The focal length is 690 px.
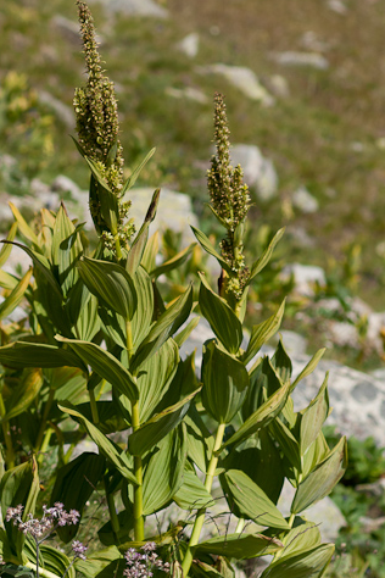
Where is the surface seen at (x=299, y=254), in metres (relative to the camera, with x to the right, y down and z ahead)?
(1.73, -0.55, 11.28)

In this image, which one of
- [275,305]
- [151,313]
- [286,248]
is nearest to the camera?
[151,313]

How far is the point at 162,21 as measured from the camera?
56.6ft

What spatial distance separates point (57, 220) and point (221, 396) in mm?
1039

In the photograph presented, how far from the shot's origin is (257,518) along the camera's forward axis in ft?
8.86

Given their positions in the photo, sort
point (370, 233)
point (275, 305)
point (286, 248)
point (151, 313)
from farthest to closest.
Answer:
point (370, 233)
point (286, 248)
point (275, 305)
point (151, 313)

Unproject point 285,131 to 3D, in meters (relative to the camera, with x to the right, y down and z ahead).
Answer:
(1.91, -3.23, 14.46)

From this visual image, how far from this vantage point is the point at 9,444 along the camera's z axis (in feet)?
10.6

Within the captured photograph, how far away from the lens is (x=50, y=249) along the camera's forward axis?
9.85ft

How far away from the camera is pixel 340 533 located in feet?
15.7

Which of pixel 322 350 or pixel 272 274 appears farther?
pixel 272 274

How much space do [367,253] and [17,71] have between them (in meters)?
6.66

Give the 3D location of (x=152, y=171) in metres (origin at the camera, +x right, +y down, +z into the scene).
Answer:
(-0.59, -1.73, 10.25)

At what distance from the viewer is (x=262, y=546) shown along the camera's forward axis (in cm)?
256

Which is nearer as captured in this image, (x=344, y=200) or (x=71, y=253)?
(x=71, y=253)

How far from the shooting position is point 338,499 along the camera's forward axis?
505cm

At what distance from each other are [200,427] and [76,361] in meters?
0.62

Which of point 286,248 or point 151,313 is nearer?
point 151,313

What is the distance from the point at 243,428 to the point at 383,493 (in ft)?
10.7

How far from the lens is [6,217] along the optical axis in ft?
23.8

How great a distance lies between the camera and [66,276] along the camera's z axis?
283 cm

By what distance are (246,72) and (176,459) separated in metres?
14.4

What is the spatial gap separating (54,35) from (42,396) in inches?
423
